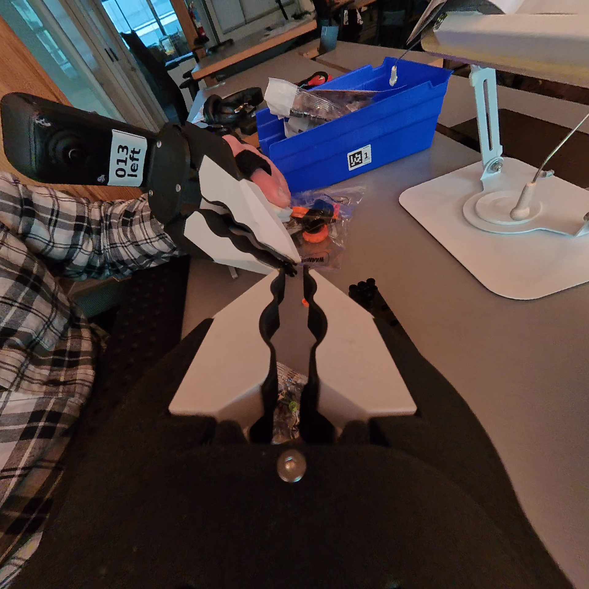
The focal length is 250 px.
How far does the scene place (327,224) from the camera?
34.8 centimetres

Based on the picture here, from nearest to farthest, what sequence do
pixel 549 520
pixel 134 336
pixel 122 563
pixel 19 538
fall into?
pixel 122 563 → pixel 549 520 → pixel 19 538 → pixel 134 336

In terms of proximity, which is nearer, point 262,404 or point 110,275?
point 262,404

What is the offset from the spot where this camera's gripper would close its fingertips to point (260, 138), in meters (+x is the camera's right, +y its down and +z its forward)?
(-0.074, -0.323, 0.384)

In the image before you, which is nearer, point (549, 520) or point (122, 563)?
point (122, 563)

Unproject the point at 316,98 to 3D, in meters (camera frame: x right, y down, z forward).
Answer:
(0.033, -0.296, 0.373)

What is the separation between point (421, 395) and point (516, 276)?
0.850ft

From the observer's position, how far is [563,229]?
0.836 ft

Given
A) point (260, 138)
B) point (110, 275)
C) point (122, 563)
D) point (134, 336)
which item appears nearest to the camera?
point (122, 563)

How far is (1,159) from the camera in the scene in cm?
49.3

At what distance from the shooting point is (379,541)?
0.132 feet

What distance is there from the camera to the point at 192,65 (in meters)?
4.434

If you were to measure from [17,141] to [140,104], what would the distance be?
215.28 inches

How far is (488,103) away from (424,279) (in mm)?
205

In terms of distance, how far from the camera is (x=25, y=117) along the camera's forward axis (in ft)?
0.429

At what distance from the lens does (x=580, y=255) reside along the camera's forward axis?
0.238m

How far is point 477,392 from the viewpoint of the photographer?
19.7 centimetres

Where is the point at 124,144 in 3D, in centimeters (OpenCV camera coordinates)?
(-12.4, -10.9, 18.0)

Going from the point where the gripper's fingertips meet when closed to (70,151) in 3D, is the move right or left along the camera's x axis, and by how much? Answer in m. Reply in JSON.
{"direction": "left", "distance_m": 0.139}

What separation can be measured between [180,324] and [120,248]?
163 millimetres

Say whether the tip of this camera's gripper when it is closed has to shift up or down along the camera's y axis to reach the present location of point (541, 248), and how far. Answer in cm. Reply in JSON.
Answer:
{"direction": "up", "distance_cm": 3.2}

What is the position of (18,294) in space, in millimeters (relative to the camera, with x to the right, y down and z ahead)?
(-288, 0, 259)

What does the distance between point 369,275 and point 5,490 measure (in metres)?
0.384

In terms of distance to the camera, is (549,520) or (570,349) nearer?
(549,520)

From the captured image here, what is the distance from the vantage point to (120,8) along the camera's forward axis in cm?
414.8

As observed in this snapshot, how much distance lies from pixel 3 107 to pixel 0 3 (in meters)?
4.916

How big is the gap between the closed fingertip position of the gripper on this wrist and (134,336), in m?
0.277
